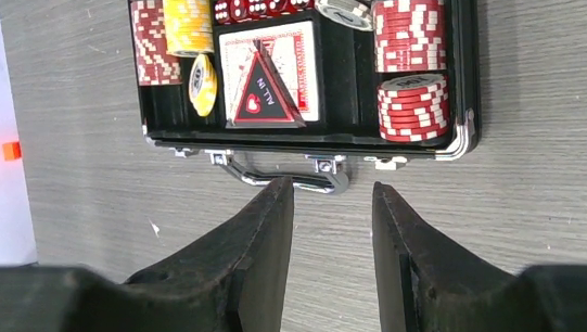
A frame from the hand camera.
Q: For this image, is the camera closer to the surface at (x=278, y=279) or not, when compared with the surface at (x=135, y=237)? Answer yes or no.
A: Yes
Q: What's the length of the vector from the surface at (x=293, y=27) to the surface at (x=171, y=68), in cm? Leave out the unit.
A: 12.9
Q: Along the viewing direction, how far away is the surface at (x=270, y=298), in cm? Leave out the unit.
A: 10.6
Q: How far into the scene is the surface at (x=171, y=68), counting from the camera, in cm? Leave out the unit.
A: 39.0
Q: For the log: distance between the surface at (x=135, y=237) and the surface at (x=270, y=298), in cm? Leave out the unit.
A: 47.1
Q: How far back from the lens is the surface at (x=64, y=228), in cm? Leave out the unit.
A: 65.9
